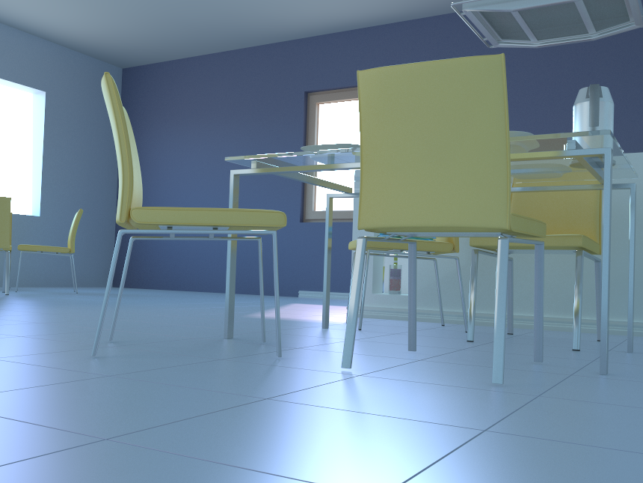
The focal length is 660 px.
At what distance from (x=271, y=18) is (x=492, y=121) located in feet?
16.3

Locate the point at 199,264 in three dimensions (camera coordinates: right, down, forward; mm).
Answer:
(-1274, 243, 6962)

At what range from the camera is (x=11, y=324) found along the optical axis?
8.05 feet

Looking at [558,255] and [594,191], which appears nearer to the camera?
[594,191]

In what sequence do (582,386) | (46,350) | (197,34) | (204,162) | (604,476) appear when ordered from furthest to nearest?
(204,162)
(197,34)
(46,350)
(582,386)
(604,476)

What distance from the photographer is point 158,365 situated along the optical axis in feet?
4.97

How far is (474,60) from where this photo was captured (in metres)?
1.41

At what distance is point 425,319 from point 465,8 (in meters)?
1.57

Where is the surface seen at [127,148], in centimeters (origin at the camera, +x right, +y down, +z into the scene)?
(-48, -23, 166)

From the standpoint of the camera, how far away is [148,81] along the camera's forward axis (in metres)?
7.49

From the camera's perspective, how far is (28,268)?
6679 mm

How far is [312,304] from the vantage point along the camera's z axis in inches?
193

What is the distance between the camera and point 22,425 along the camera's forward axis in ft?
2.99

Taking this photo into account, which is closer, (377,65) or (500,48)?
(500,48)

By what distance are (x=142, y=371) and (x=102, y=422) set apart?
485mm

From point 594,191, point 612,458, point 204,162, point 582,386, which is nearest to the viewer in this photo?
point 612,458

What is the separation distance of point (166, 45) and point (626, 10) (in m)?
4.78

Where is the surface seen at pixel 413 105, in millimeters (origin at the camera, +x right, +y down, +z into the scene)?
(206, -304, 1489)

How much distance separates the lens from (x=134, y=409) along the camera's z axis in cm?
104

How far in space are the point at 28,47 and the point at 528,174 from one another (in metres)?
5.97

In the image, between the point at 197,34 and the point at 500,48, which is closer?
the point at 500,48

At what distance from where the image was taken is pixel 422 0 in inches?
215

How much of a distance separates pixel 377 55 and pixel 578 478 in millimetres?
5660
